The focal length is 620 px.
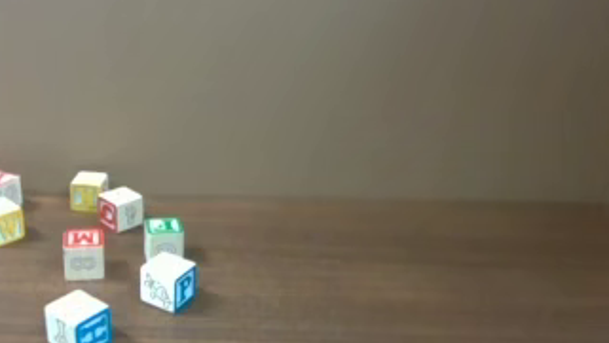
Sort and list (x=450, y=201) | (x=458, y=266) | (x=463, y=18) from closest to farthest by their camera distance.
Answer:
1. (x=458, y=266)
2. (x=463, y=18)
3. (x=450, y=201)

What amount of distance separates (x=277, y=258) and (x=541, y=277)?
0.225 meters

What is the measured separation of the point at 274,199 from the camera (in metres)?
0.647

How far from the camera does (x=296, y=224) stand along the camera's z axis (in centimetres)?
59.5

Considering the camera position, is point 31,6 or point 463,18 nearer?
point 31,6

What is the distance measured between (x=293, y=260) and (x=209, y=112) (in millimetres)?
177

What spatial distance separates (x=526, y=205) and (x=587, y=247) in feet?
0.307

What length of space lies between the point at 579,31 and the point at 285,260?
0.377m

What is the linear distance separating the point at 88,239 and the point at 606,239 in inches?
19.35

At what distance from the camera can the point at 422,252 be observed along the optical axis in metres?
0.569

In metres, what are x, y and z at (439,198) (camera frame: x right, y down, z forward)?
(0.142, 0.030, 0.695)

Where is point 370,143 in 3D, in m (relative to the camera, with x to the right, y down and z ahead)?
(0.065, -0.028, 0.655)

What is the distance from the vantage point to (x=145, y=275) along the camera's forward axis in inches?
17.15

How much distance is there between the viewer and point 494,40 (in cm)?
64.3

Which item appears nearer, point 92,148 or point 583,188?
point 92,148

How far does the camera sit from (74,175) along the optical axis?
60.0 centimetres

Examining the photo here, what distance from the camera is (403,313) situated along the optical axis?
47.4 centimetres

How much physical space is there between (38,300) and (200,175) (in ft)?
0.776

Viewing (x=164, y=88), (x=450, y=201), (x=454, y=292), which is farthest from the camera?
(x=450, y=201)

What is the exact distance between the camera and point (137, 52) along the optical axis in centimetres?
57.2

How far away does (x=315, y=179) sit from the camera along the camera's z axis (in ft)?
2.153

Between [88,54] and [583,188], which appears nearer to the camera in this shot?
[88,54]

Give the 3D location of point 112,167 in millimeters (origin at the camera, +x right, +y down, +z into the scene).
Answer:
(-195, -4, 606)
